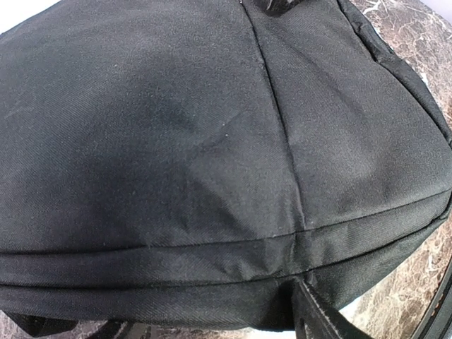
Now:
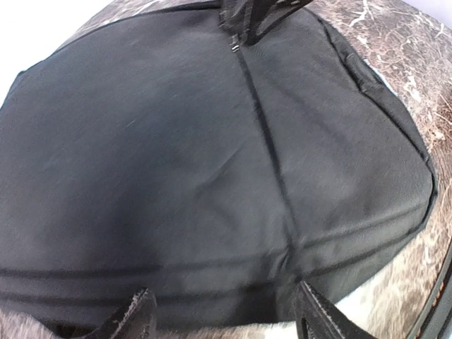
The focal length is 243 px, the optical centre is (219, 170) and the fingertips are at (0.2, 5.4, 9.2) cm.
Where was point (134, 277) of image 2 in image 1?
[113, 258]
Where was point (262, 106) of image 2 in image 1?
[269, 66]
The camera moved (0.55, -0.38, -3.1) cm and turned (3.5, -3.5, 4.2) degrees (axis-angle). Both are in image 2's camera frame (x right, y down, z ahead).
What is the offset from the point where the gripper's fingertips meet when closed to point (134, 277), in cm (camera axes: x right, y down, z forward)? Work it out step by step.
Same point in image 1: (113, 258)
Lens distortion: too large to triangulate
Depth by eye ≈ 13.4 cm
Right of the camera ≈ -5.3 cm
Down from the camera ≈ 6.7 cm
Offset = (right, down, depth) − fingertips = (-5.3, 6.7, 13.4) − (0.2, 5.4, 9.2) = (-5.5, 1.3, 4.2) cm
Between the fingers? no
